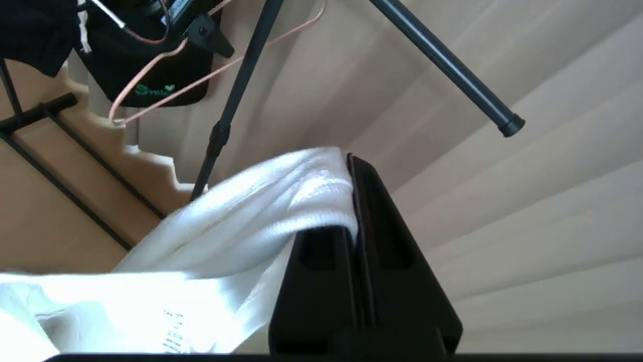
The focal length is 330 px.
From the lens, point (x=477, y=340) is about 101.5 centimetres away.
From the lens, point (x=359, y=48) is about 65.4 centimetres away.
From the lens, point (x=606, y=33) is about 44.9 centimetres away.
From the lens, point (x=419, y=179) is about 76.2 centimetres away.
